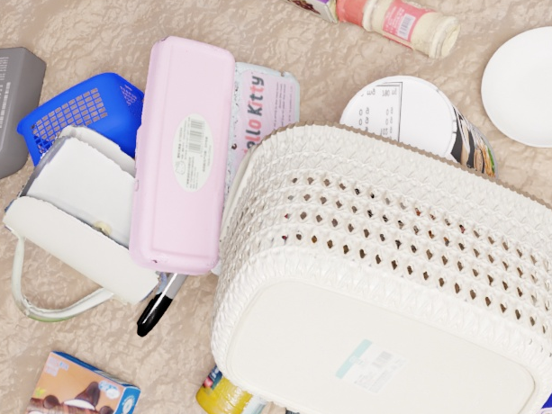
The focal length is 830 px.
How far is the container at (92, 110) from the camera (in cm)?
79.2
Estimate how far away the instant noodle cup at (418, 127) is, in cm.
65.1
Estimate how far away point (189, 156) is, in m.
0.689
